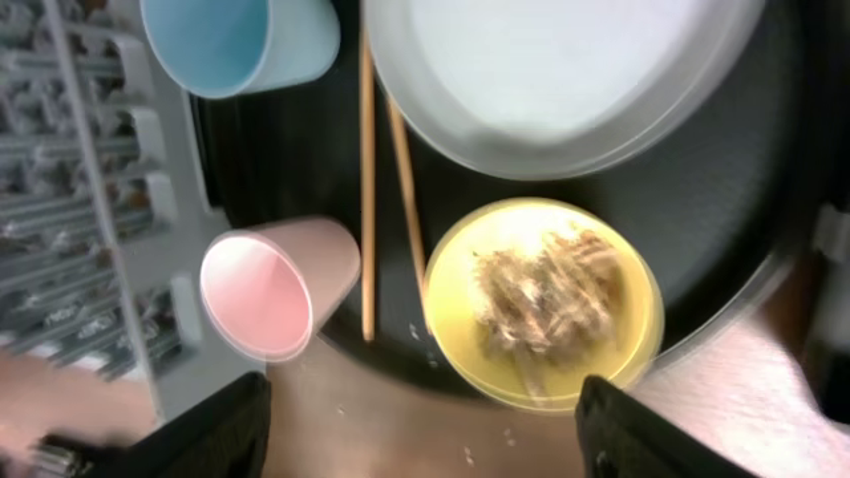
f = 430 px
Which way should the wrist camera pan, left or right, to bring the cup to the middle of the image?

left

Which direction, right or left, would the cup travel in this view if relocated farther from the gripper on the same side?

left

